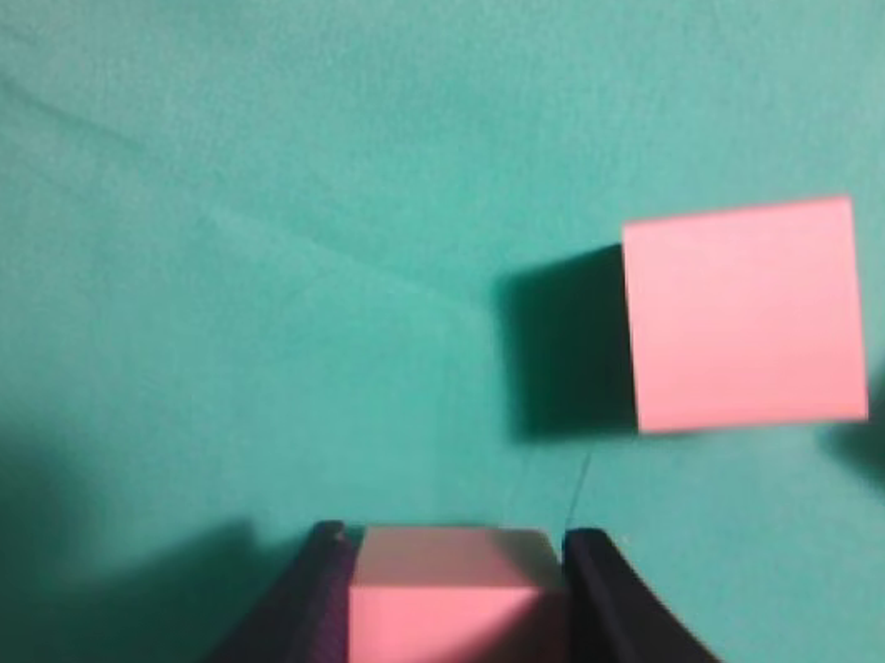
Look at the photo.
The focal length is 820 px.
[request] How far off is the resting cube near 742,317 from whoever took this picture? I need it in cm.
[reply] About 11.3 cm
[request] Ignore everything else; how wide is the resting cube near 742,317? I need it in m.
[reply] About 0.030 m
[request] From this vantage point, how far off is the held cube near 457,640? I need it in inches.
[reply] About 4.3 in
